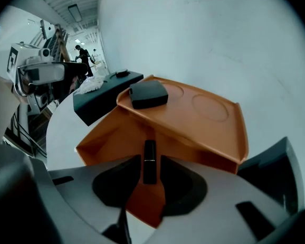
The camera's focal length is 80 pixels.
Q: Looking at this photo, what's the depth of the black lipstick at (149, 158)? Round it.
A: 13 cm
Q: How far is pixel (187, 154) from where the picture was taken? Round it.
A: 14 cm
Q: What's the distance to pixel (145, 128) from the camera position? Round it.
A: 19 cm
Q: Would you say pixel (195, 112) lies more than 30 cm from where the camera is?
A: no
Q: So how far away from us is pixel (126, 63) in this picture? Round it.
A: 73 cm
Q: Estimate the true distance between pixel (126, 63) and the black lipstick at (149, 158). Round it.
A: 96 cm
